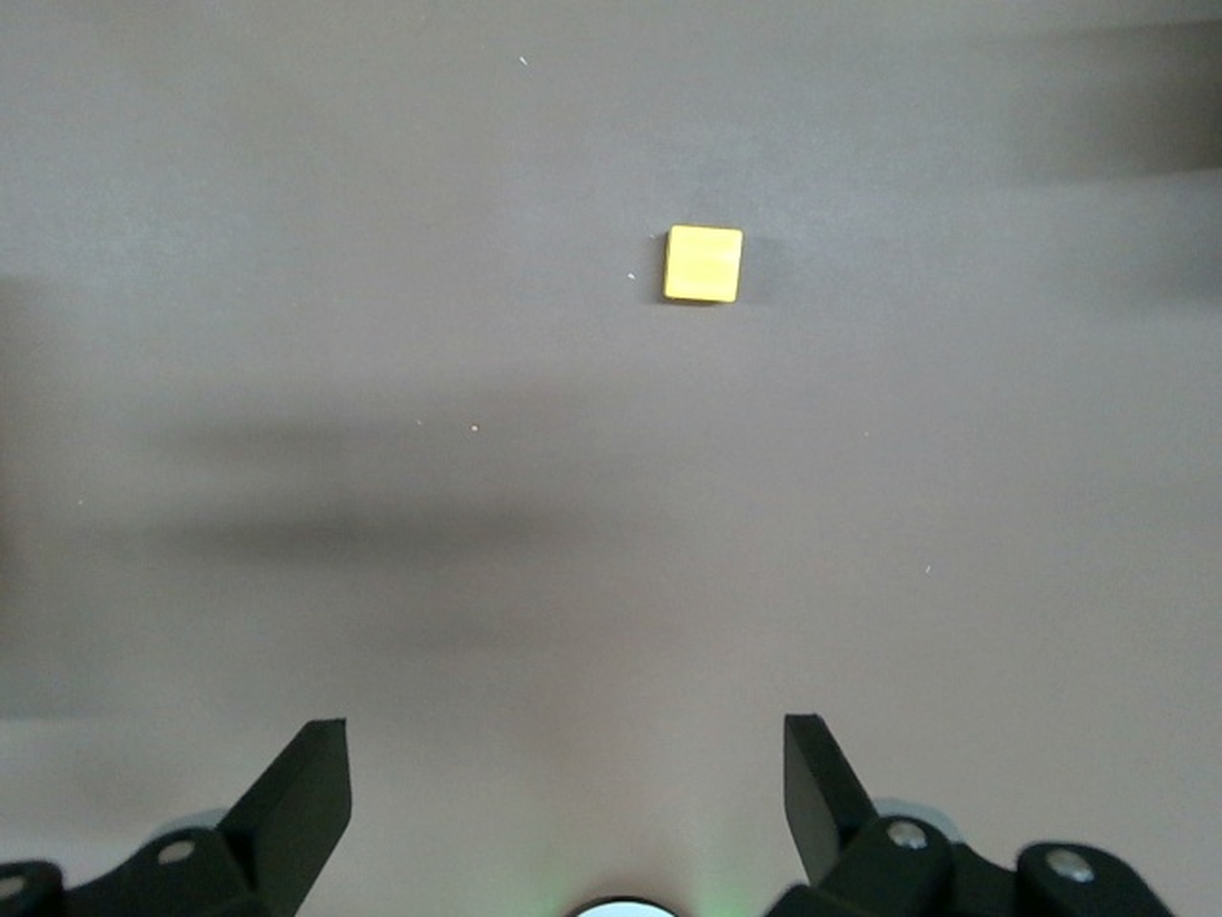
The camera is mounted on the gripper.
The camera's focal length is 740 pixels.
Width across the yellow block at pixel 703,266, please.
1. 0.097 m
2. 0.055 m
2
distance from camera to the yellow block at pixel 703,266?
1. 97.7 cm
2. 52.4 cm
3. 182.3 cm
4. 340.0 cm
2
